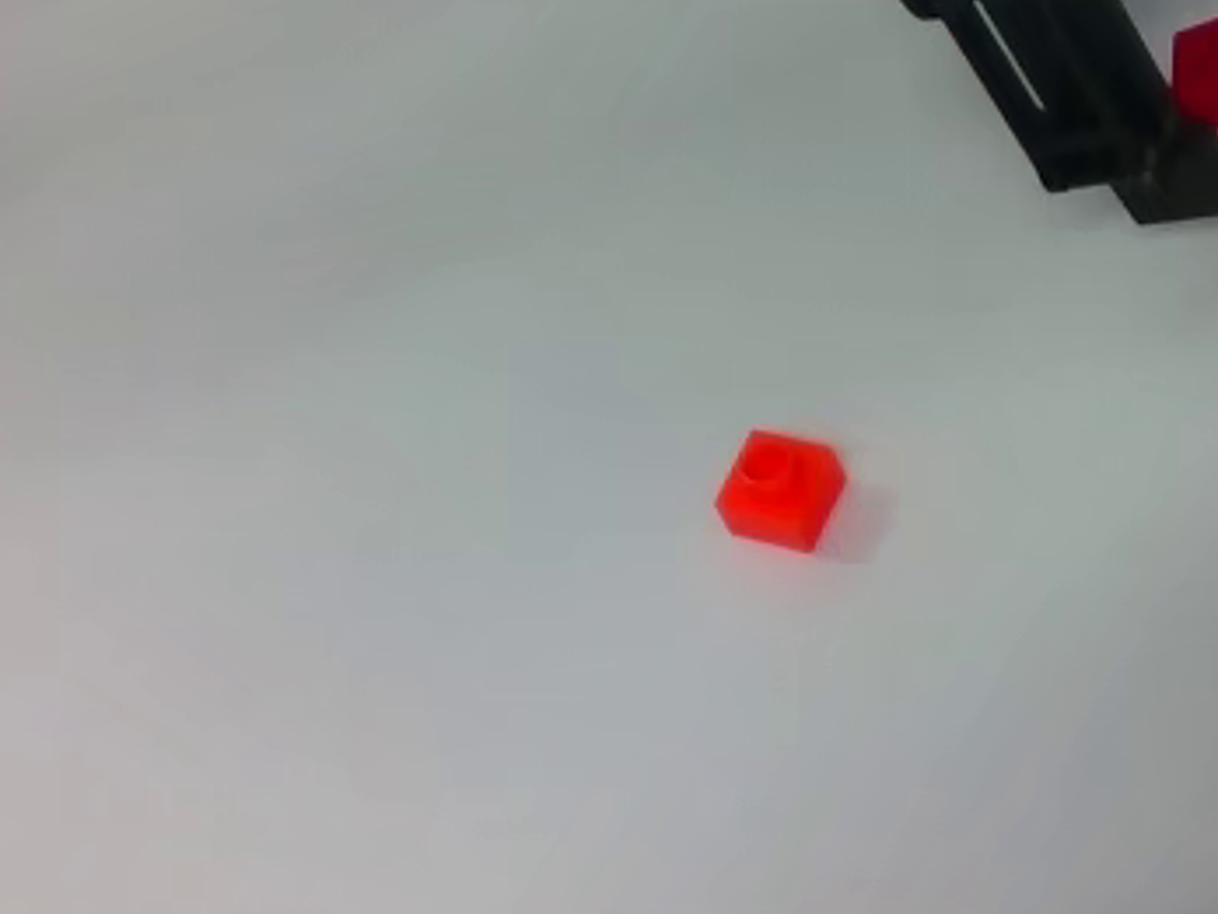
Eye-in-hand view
Q: From where this photo was taken, how far away is the red block at pixel (782, 492)?
A: Approximately 34 centimeters
Q: teleop here, will the red block at pixel (782, 492) fit between the pads at 4 centimeters open? Answer yes or no.
A: Yes
